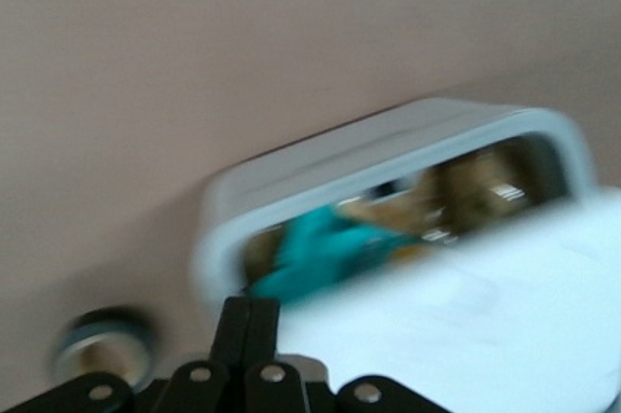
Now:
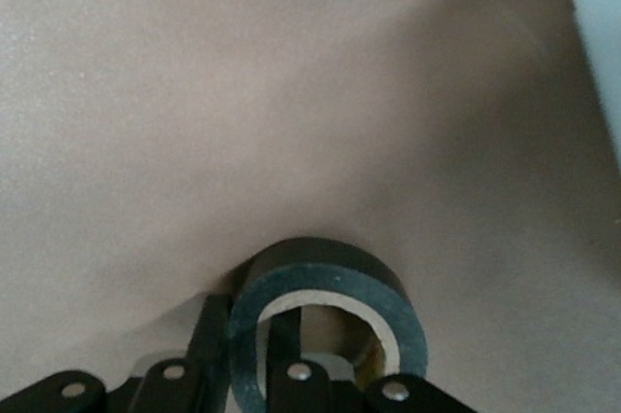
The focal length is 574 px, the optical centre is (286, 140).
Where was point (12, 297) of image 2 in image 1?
out of view
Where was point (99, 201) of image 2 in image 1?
out of view
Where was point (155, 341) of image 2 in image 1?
[11, 374]
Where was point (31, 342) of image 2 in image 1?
out of view
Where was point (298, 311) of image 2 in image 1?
on the gripper
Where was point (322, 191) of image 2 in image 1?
[99, 302]
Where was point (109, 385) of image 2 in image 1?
on the gripper
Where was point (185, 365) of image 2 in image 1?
on the gripper
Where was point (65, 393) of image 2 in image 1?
on the gripper
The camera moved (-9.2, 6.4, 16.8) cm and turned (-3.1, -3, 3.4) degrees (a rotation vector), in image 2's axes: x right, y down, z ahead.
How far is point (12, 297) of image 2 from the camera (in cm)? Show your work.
In image 1: out of view, so can't triangulate
Depth by eye ≈ 15.7 cm
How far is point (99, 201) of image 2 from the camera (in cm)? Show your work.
In image 1: out of view, so can't triangulate
Depth by eye ≈ 15.4 cm
